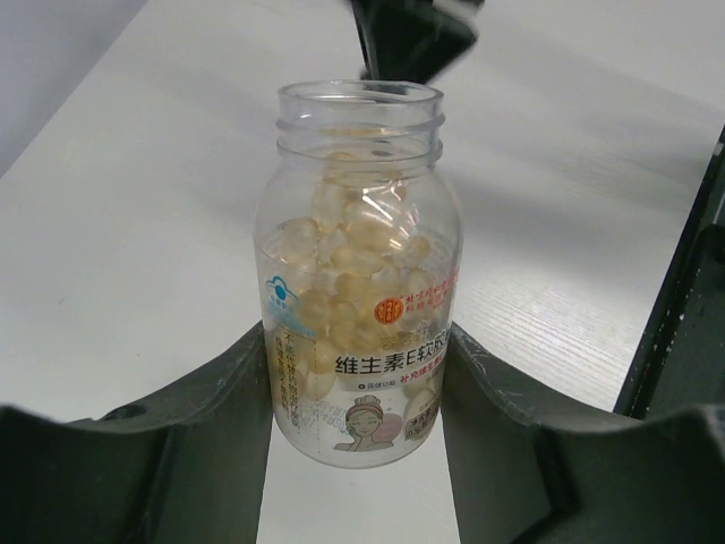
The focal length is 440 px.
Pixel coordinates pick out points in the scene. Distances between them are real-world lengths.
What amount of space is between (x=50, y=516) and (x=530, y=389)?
0.077 m

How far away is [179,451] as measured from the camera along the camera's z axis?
0.065m

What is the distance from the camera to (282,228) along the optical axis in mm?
94

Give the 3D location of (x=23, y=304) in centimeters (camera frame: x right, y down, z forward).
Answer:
(-36.4, 3.4, 47.1)

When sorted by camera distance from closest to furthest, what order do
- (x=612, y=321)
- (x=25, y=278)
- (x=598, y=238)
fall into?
(x=612, y=321)
(x=598, y=238)
(x=25, y=278)

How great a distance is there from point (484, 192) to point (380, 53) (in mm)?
228

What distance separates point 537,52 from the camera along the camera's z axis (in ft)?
1.622

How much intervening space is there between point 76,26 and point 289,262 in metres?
0.628

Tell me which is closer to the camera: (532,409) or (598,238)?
(532,409)

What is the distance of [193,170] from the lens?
0.498m

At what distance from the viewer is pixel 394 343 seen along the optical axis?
3.85 inches

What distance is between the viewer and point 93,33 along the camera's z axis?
1.828 feet

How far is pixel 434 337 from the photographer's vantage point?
105 mm

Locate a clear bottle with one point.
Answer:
(357, 341)

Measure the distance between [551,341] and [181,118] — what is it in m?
0.473

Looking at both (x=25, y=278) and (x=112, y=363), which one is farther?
(x=25, y=278)

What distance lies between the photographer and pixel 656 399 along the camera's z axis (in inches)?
14.45

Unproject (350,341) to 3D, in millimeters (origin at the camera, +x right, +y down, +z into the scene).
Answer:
(-3, 15, 96)
